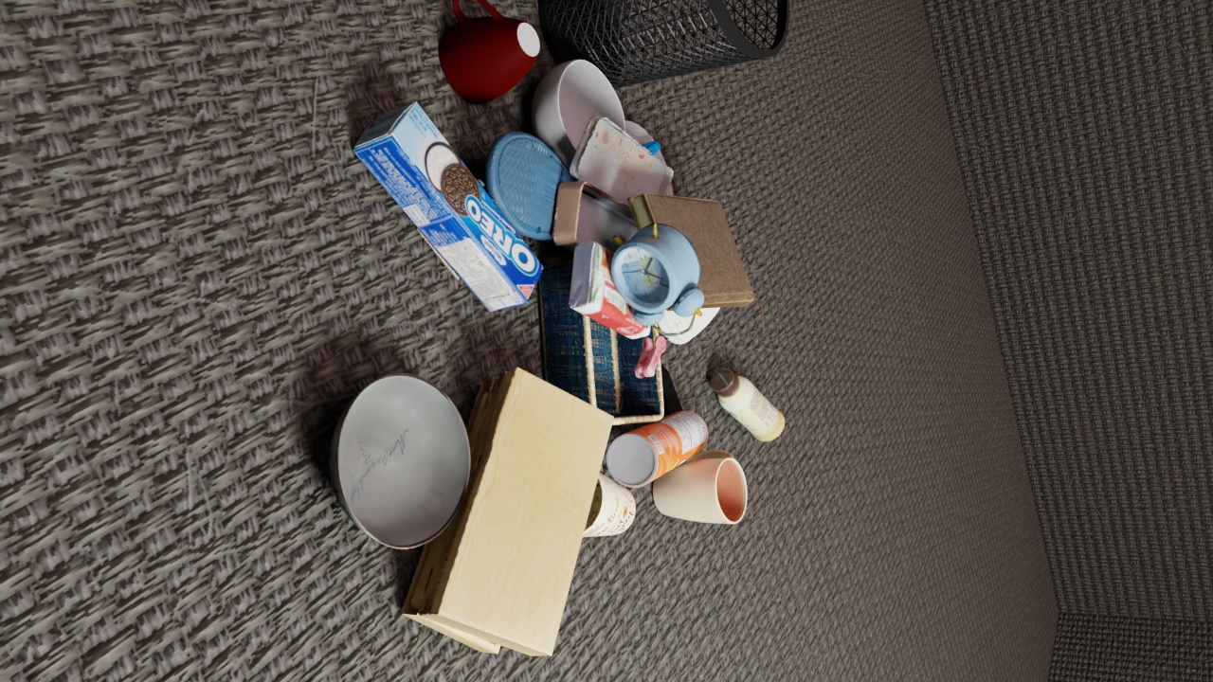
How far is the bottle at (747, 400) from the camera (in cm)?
132.1
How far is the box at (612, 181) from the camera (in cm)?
103.9
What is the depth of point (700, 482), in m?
1.103
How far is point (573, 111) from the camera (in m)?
1.006
